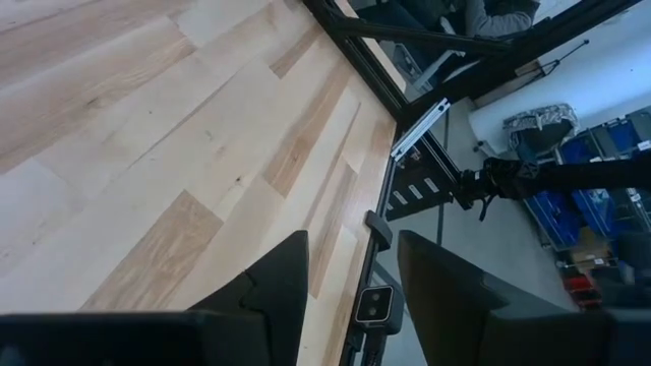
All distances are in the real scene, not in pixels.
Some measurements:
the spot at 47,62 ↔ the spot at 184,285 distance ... 199 millimetres.
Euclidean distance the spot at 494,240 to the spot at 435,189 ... 3220 millimetres.
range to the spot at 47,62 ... 247 millimetres.
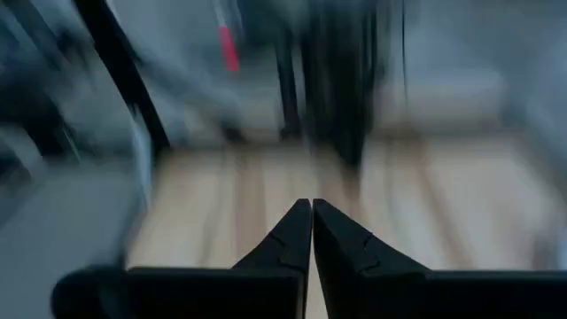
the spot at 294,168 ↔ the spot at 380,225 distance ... 184 millimetres.
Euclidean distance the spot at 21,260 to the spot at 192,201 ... 282 millimetres.
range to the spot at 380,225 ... 441 millimetres.
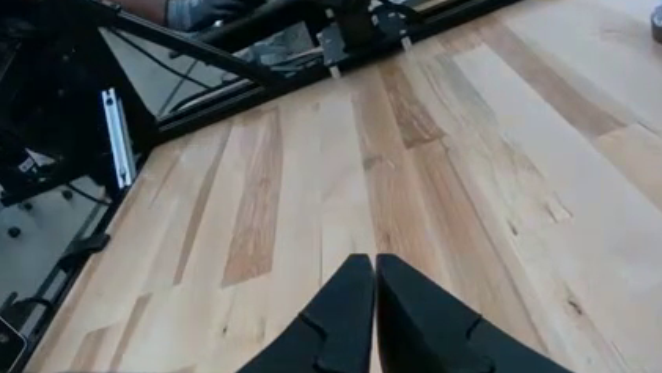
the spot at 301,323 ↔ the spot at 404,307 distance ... 17 millimetres.
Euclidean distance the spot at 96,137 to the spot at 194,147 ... 215 millimetres.
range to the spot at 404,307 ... 79 millimetres.
